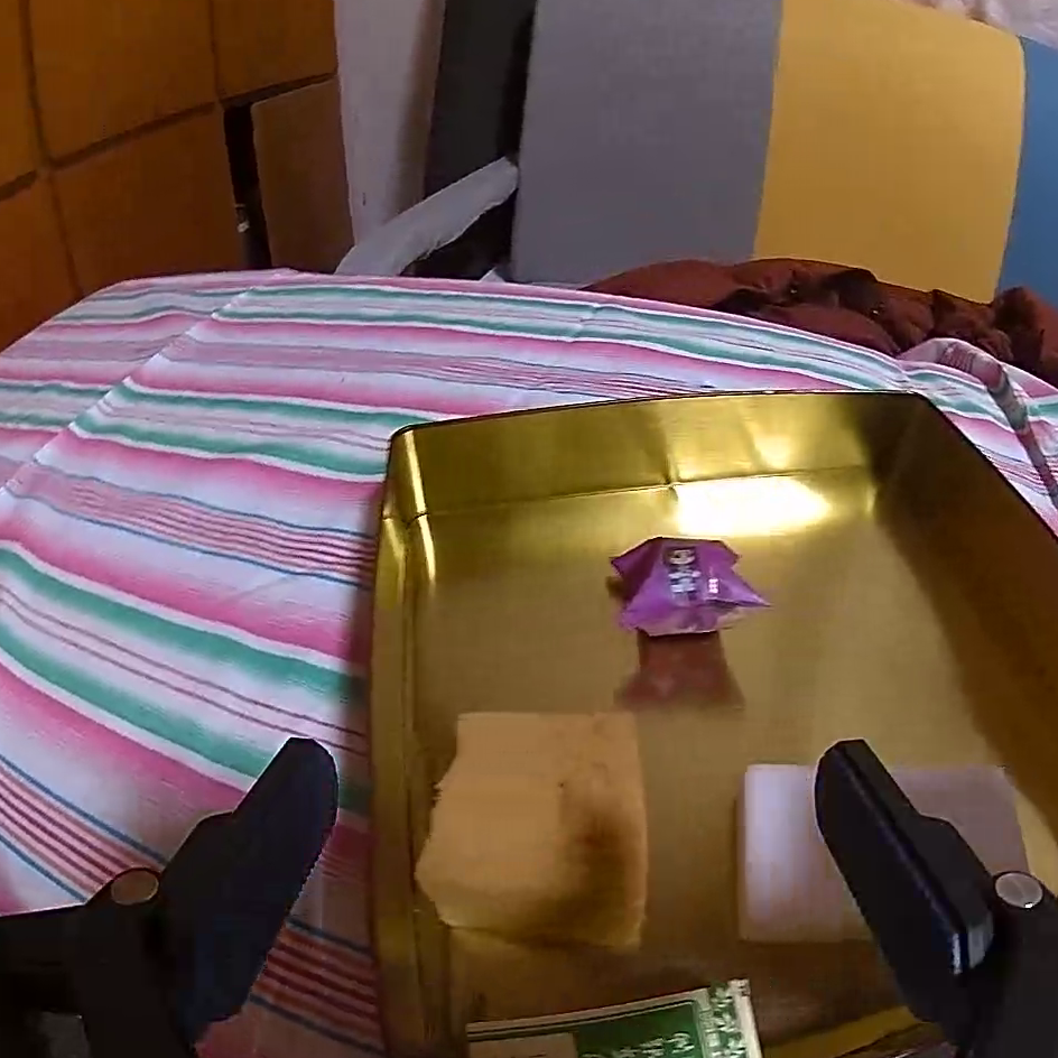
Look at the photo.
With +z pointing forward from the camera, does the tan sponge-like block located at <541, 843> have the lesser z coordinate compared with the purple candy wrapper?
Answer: yes
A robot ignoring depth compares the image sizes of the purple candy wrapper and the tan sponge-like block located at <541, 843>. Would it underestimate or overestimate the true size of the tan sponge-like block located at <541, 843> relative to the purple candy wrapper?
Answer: overestimate
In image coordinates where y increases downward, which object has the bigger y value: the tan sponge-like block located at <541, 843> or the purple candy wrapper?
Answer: the tan sponge-like block
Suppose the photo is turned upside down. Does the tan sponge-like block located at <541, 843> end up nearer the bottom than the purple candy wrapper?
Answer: no
